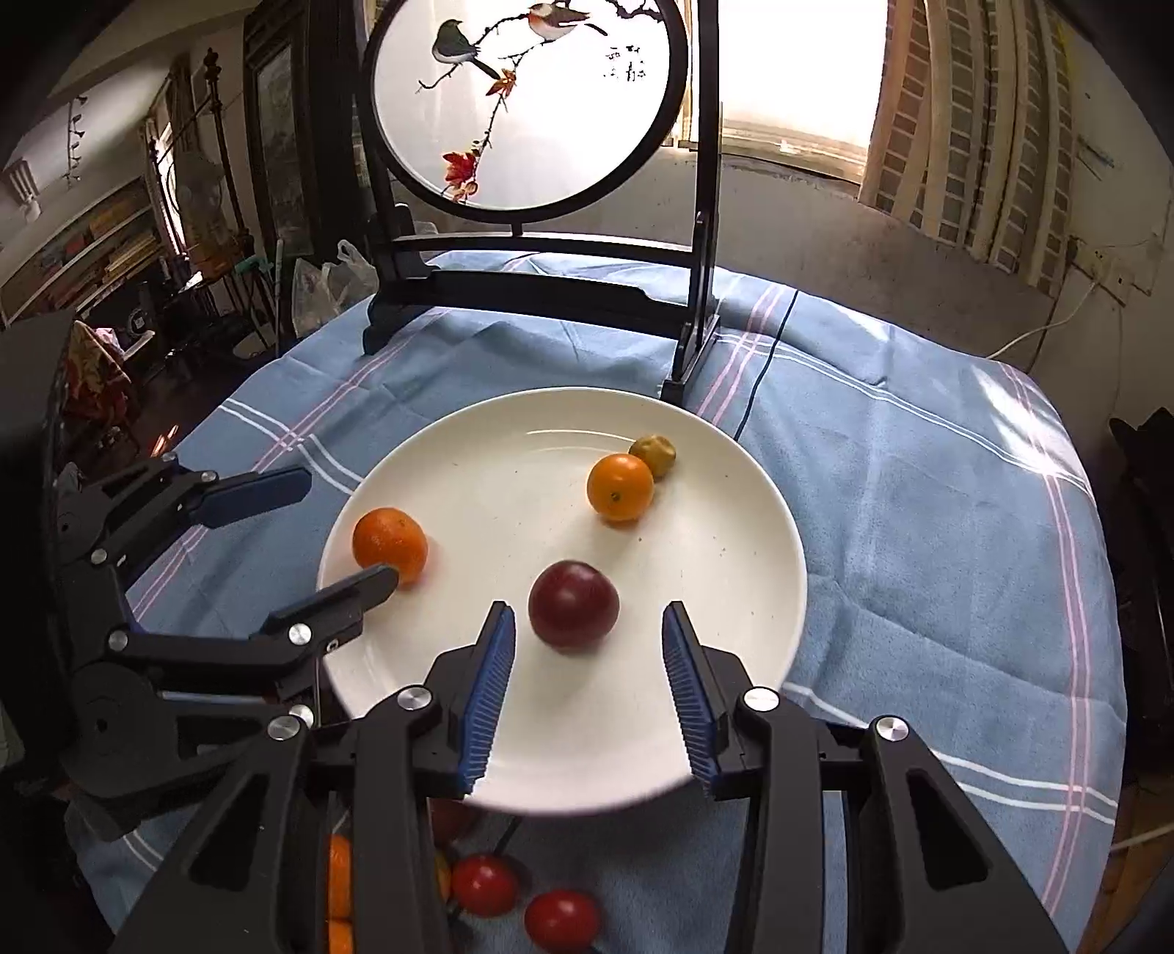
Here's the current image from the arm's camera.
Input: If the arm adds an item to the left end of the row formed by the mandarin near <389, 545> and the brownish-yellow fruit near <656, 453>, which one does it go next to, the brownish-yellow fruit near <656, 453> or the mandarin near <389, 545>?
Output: the mandarin
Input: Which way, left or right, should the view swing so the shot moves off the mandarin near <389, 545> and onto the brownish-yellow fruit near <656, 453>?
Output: right
